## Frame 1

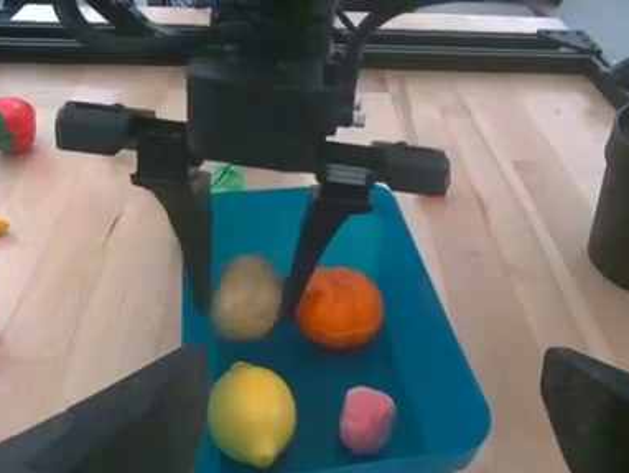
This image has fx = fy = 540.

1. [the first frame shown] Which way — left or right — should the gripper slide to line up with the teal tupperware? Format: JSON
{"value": "right"}
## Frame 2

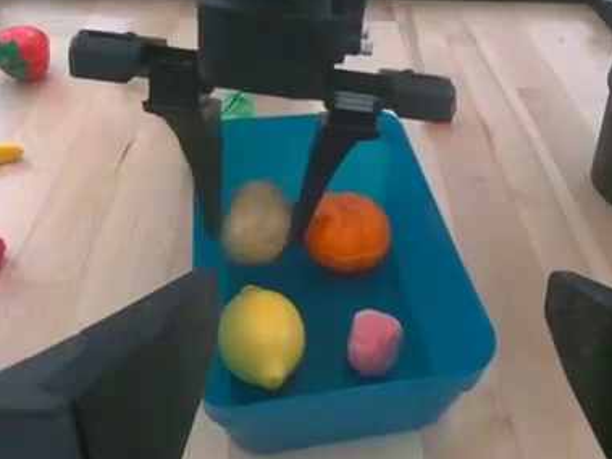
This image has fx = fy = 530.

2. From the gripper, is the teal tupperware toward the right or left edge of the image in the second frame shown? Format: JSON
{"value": "right"}
